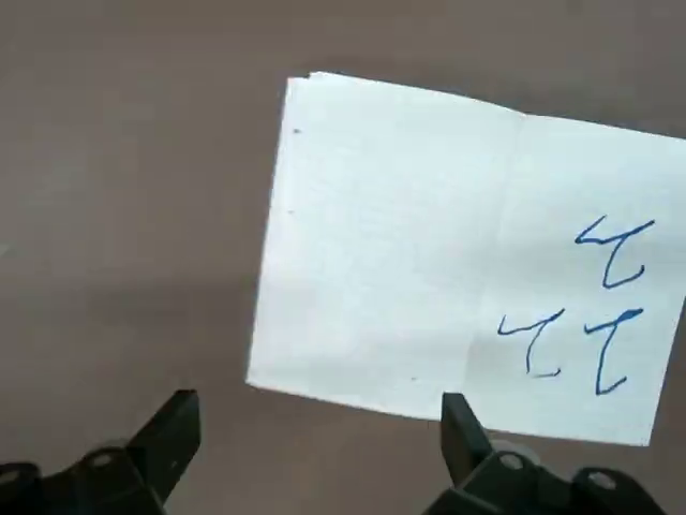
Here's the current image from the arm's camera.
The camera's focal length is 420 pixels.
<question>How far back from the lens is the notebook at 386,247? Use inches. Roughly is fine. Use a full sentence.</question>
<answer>The notebook at 386,247 lies at roughly 11 inches from the camera.</answer>
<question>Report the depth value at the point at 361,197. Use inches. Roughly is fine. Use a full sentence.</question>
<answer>From the lens, the point at 361,197 is about 11 inches away.</answer>
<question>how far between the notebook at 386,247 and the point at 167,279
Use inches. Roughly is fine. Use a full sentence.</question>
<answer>The distance of the notebook at 386,247 from the point at 167,279 is about 6 inches.</answer>
